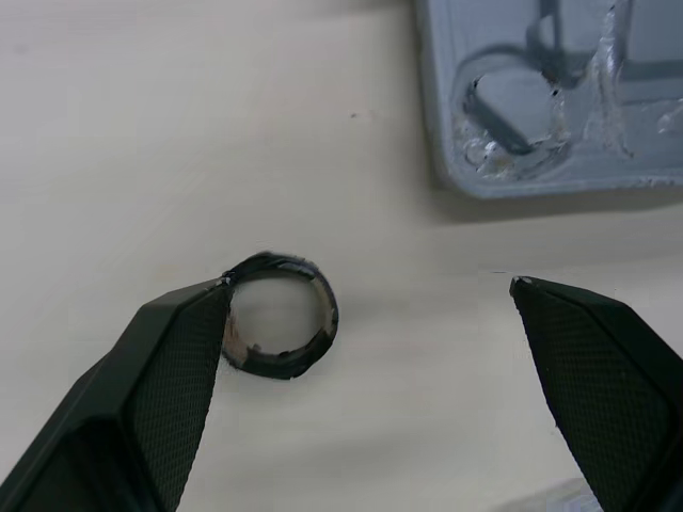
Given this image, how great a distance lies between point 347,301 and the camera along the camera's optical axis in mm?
150

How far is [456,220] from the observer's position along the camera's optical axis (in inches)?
5.93

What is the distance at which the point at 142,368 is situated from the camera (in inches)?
2.43

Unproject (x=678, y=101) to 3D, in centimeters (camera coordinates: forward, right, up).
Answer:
(14.8, 12.1, 5.7)

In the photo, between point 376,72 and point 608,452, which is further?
point 376,72

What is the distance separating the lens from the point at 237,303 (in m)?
0.150

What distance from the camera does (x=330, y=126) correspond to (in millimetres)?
147

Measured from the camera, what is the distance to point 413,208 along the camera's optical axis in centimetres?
15.0

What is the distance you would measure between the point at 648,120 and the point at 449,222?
80 mm

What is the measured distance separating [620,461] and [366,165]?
11.1 centimetres

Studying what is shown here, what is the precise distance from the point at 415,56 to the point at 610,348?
120mm

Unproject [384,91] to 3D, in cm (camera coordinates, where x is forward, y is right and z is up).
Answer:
(14.7, 1.6, 6.0)

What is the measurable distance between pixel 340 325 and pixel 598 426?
91 mm

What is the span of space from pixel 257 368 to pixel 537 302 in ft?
0.294

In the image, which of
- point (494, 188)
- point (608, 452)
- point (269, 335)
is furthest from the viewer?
point (269, 335)

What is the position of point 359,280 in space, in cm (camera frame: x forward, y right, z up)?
(15.0, 0.7, -0.7)

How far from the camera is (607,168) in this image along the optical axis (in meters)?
0.142

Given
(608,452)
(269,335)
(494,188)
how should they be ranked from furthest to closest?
(269,335) → (494,188) → (608,452)

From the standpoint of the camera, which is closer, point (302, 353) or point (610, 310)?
point (610, 310)

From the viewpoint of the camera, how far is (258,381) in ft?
0.489

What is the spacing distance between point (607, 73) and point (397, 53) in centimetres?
7.4

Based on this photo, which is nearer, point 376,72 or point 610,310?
point 610,310

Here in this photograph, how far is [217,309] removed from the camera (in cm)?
9.4
